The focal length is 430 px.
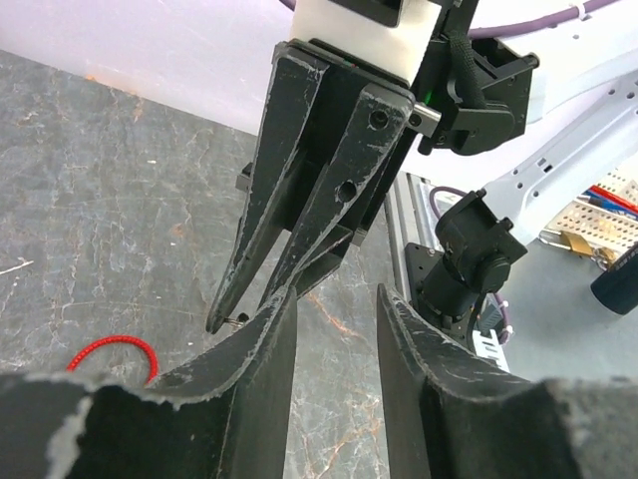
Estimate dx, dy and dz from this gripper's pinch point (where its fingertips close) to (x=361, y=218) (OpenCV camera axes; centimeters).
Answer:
(1.6, -3.0, 6.9)

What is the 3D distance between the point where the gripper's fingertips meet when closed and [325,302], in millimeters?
331

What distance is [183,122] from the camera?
2.093ft

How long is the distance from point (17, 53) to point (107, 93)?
0.532ft

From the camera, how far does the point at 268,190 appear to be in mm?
188

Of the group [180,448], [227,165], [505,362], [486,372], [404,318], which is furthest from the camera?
[227,165]

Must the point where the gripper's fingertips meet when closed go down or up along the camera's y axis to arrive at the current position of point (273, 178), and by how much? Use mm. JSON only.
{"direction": "up", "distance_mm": 45}

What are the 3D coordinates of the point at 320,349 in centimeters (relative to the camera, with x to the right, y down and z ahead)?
(0.2, 10.9, 42.7)

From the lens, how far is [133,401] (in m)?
0.041

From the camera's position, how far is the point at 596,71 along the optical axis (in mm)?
298

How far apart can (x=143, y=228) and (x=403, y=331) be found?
1.377 ft

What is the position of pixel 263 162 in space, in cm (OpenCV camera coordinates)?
(-2.4, -3.3, 18.8)

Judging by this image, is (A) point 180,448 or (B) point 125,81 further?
(B) point 125,81

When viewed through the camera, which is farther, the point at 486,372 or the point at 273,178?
the point at 273,178

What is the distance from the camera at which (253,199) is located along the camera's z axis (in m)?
0.188

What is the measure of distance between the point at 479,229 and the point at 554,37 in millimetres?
193

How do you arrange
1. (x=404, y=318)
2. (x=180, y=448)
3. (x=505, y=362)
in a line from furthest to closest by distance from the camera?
(x=505, y=362) > (x=404, y=318) > (x=180, y=448)

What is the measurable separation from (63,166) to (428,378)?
0.525 m

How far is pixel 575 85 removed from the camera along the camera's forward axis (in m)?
0.298

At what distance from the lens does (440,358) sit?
3.28 inches

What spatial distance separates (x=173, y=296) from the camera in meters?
0.415

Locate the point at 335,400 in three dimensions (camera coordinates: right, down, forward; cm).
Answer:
(1.5, 14.7, 39.2)

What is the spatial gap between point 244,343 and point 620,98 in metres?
0.432

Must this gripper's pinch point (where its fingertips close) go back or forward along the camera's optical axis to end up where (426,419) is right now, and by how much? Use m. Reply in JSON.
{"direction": "back", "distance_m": 0.076}

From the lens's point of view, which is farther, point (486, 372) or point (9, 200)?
point (9, 200)

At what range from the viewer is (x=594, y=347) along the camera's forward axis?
0.580 meters

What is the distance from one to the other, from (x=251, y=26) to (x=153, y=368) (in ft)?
1.609
